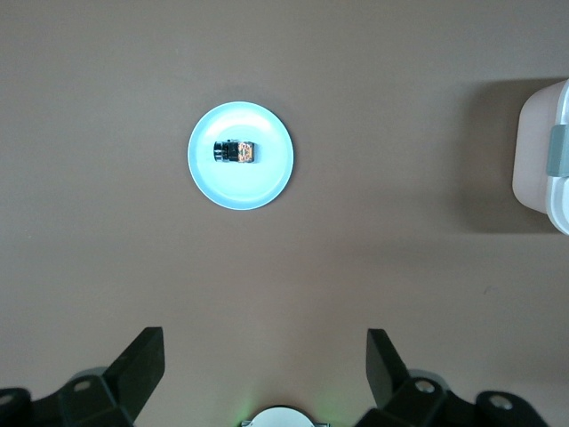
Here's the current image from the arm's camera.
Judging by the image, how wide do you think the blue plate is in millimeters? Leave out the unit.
185
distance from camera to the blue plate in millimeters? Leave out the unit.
622
